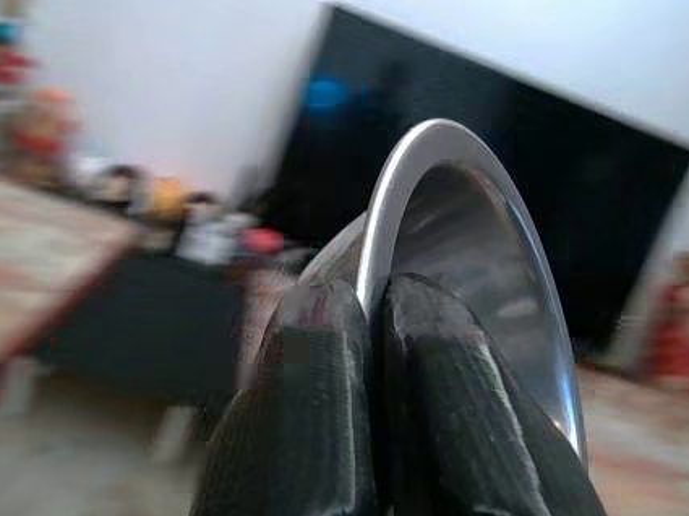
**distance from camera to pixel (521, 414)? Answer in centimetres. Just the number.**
7

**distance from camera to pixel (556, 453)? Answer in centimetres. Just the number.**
6

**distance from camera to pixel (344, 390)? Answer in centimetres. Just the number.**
7

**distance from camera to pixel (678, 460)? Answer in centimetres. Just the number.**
85

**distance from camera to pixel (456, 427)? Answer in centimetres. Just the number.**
6

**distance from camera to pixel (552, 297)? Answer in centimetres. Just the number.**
20

